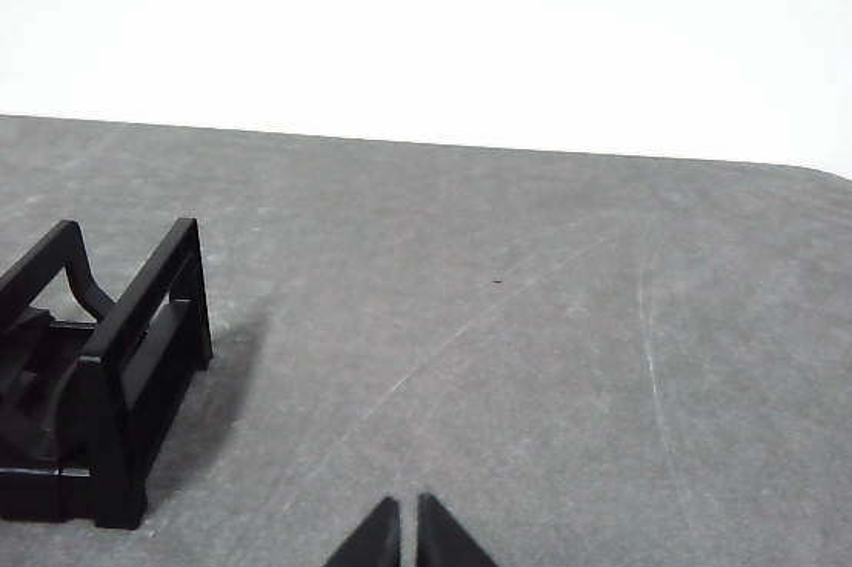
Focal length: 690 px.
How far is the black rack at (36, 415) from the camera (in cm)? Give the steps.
Physical size ≈ 12.6 cm
Edges: (53, 520), (58, 225)
Apparent size = √((58 − 53)² + (520 − 225)²) = 295 px
Distance = focal length × physical size / apparent size = 690 × 12.6 / 295 = 29.5 cm
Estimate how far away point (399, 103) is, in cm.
67.8
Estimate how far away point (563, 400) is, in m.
0.351
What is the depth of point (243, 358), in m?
0.364
